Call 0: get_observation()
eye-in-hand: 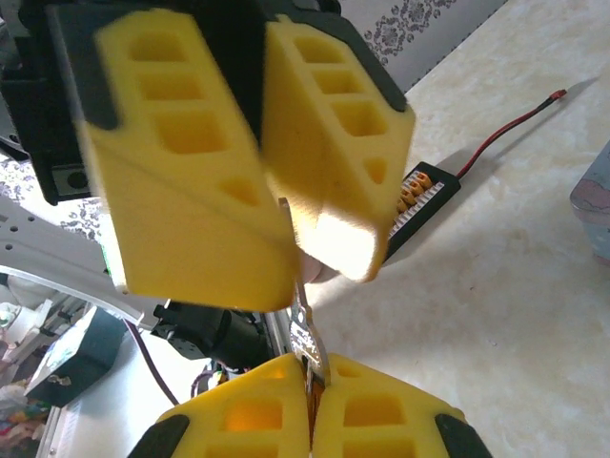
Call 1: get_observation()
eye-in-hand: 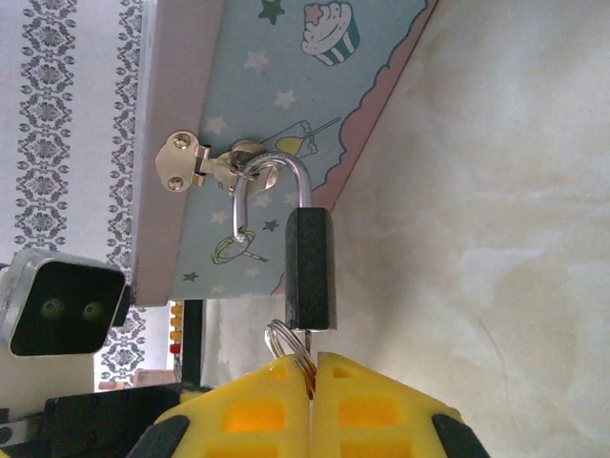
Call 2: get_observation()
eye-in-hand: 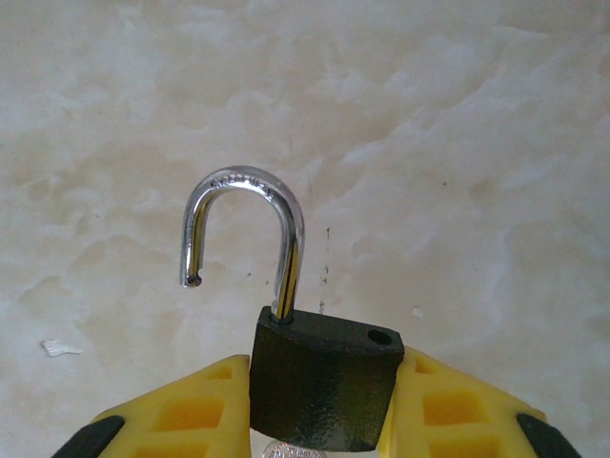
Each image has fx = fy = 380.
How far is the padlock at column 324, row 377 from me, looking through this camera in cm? 7.8
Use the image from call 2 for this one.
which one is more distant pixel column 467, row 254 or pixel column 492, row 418 pixel column 467, row 254
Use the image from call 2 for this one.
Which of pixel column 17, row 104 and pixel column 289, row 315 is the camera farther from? pixel column 17, row 104
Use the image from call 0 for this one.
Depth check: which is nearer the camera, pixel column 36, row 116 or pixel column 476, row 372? pixel column 36, row 116
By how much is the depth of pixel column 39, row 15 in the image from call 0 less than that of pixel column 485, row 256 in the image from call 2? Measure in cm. 6.5
